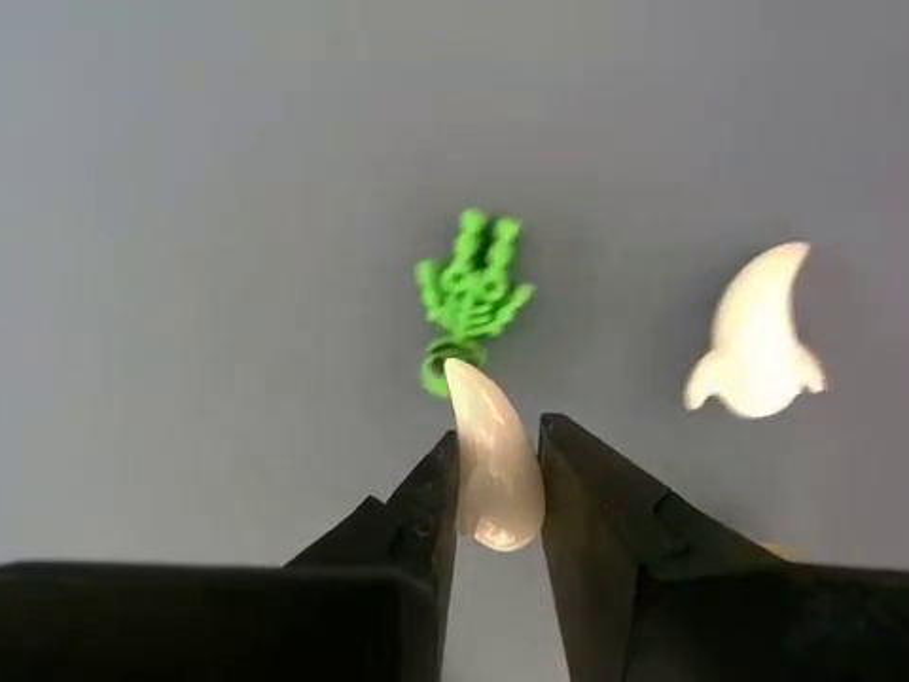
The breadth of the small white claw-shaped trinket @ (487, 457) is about 1.2 centimeters.
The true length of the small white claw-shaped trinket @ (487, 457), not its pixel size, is 2.9 centimeters.
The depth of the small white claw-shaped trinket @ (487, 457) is 9.4 centimeters.
